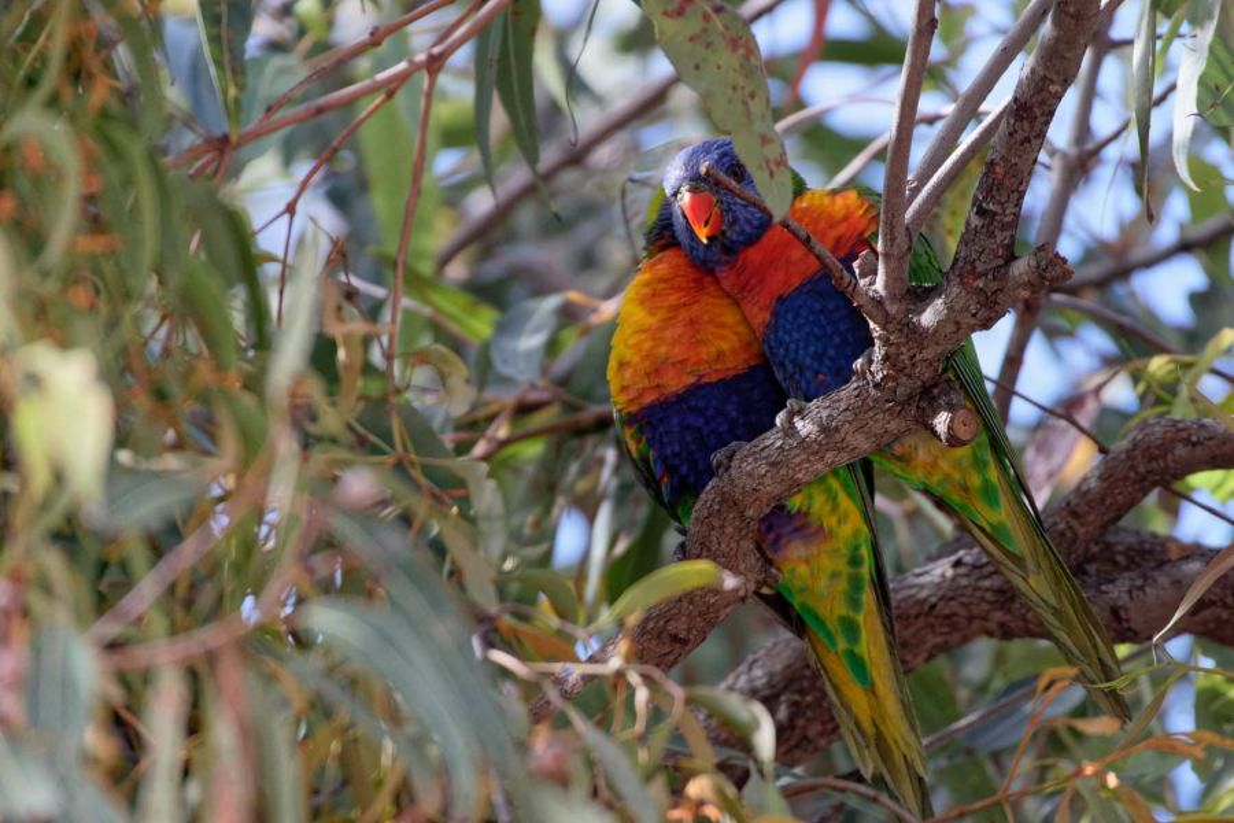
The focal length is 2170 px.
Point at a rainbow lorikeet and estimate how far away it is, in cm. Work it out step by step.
Location: (828, 357)
Endpoints: (688, 151), (1129, 715)
Size in the image = √((1129 − 688)² + (715 − 151)²) = 716 px
Real size ≈ 29.7 cm
Depth = focal length × real size ÷ size in the image = 2170 × 29.7 ÷ 716 = 90.0 cm
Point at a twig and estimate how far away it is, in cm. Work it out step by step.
Location: (1055, 216)
Endpoints: (1000, 416), (1104, 32)
Size in the image = √((1104 − 1000)² + (416 − 32)²) = 398 px
Real size ≈ 18.0 cm
Depth = focal length × real size ÷ size in the image = 2170 × 18.0 ÷ 398 = 98.1 cm
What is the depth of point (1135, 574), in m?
0.921
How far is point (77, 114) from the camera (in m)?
0.695
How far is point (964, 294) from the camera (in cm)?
71.5
